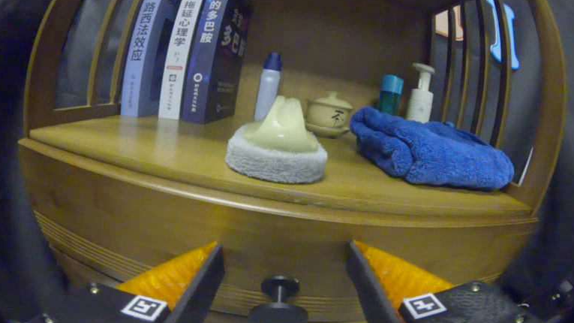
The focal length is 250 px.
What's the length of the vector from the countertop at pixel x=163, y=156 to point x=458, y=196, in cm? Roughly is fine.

Around 25 centimeters.

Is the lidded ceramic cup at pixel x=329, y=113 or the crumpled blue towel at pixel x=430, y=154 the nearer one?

The crumpled blue towel.

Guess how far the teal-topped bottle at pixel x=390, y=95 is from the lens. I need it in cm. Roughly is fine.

Around 39 centimeters.

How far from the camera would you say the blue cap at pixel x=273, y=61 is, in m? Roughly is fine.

Around 0.37 meters.

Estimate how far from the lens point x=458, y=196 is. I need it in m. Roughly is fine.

Around 0.18 meters.

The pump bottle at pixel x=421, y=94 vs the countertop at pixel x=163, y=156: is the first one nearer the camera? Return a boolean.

False

